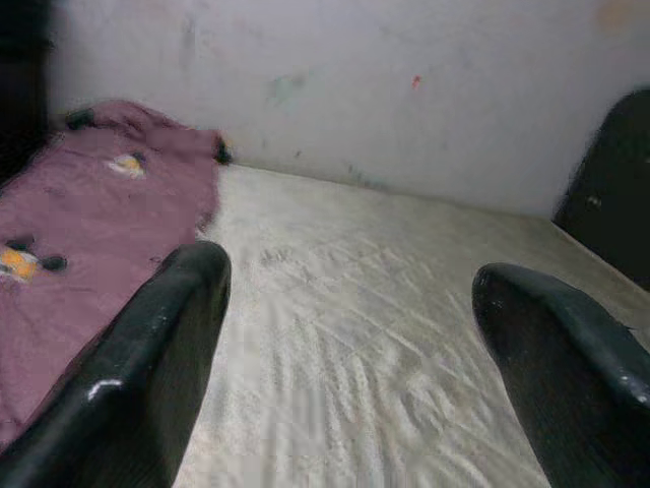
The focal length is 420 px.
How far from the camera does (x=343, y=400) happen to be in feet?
1.929

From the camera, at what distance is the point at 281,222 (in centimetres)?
103.6

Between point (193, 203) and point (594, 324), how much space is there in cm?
96.0

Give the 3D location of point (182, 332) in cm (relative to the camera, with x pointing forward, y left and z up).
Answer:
(7.0, 2.5, -1.5)

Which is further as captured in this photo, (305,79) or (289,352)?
(305,79)

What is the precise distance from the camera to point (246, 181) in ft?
4.003

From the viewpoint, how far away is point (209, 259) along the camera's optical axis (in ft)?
0.294

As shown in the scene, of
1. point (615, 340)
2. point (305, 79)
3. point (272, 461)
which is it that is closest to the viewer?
point (615, 340)

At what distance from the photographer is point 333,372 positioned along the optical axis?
24.77 inches

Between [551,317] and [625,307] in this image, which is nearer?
[551,317]

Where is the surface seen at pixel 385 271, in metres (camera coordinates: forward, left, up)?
(0.938, -0.129, -0.063)

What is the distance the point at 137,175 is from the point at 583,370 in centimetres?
106.8

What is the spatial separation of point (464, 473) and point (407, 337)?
0.837ft

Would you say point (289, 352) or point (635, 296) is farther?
point (635, 296)

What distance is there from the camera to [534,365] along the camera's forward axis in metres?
0.078

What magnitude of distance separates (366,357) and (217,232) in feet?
1.459

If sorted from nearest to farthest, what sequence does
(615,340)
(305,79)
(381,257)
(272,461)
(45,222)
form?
(615,340) < (272,461) < (45,222) < (381,257) < (305,79)

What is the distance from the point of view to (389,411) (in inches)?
23.12

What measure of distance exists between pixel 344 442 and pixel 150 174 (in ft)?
2.596

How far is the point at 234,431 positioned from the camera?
1.661 feet

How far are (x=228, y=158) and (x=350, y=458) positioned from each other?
1.002 metres

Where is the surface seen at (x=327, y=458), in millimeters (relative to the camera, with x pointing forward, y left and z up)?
(502, 1, -261)

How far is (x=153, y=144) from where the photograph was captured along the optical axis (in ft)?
3.816
